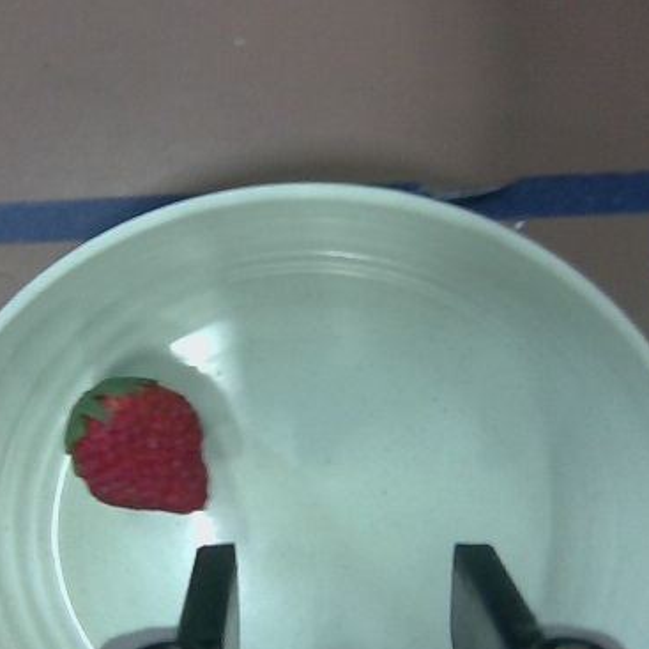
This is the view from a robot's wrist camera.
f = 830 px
Q1. Quick one: down or up in the image to get the gripper clear of the plate at [409, 384]?
A1. Down.

Q2. Is the plate at [409, 384] currently to the left of your hand? Answer yes or no.
A2. No.

Q3. For the plate at [409, 384], the stationary target, which direction must the red strawberry at [135, 435] be moved horizontally in the image?
A3. Right.

Q4. Will the fingertips stop short of the red strawberry at [135, 435] if the gripper is pushed forward 3 cm? Answer yes or no.
A4. Yes.

